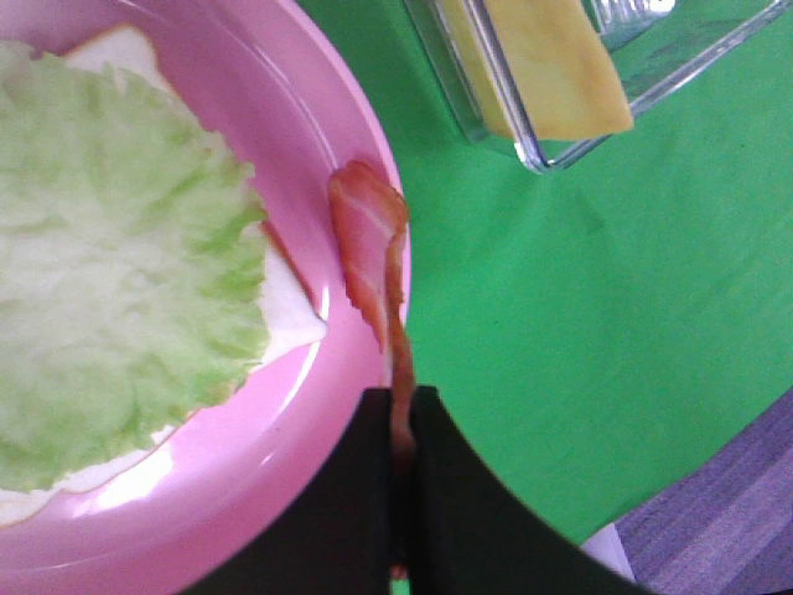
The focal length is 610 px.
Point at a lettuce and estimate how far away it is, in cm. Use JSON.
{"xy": [133, 327], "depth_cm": 17.4}
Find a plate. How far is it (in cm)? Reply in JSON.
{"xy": [252, 65], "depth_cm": 18.6}
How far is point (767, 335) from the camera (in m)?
0.340
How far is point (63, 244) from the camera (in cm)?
16.3
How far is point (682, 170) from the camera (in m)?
0.286
